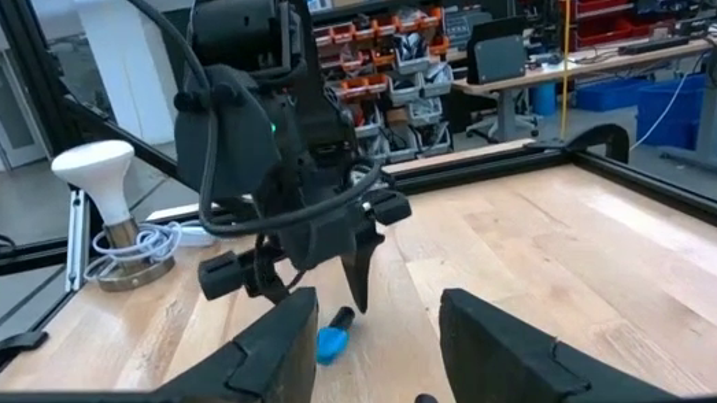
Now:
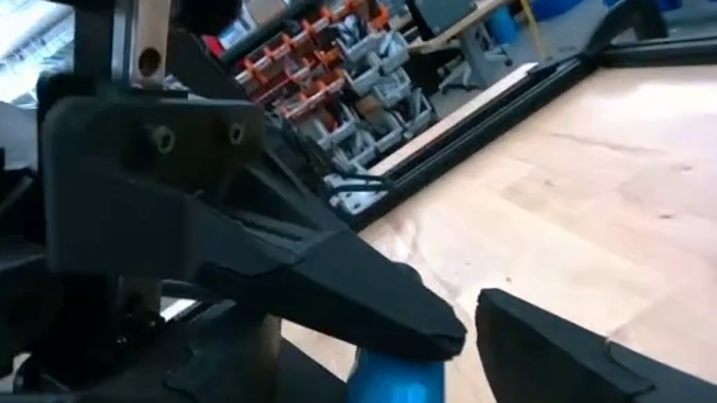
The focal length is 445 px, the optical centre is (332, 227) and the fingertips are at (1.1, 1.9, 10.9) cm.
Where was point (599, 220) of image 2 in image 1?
[512, 249]
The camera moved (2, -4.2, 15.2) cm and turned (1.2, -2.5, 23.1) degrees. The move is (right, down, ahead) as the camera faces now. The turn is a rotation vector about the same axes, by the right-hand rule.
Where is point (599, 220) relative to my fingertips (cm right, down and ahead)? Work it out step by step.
Match in image 1: (512, 249)
Lens distortion: small
With the camera's turn undone = (512, 249) rotated by (-1.2, 2.5, -23.1) degrees = (530, 181)
Parallax in x = 530 - 599 = -69 px
Pixels from centre = 530 - 332 = 198 px
Depth = (focal length * move right - pixels from centre * move ahead) / parallax = (445 * 2 - 198 * 15.2) / (-69) = (890 - 3009.6) / (-69) = -2119.6 / (-69) = 30.7 cm
Right of the camera ≈ 18.6 cm
Down from the camera ≈ -0.5 cm
From the fingertips = (right, down, depth) - fingertips = (18.6, -0.5, 30.7) - (1.1, 1.9, 10.9) = (17.5, -2.4, 19.8) cm
Would the fingertips close on that exact spot? no
